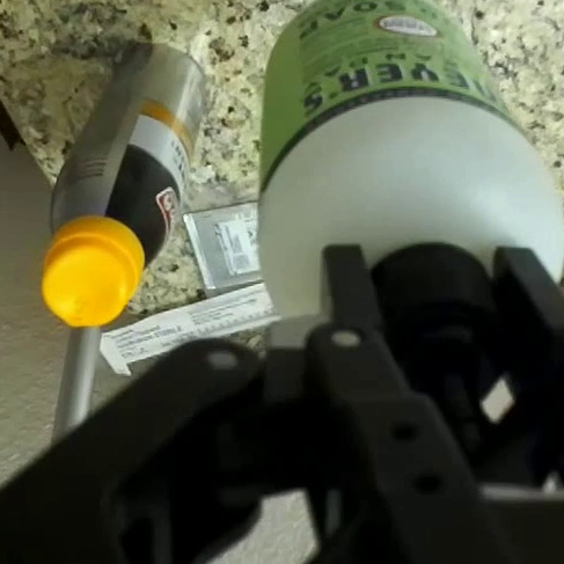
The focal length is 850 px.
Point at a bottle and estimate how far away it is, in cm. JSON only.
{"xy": [123, 176], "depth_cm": 32.5}
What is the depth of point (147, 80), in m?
0.41
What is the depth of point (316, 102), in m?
0.20
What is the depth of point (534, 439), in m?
0.14
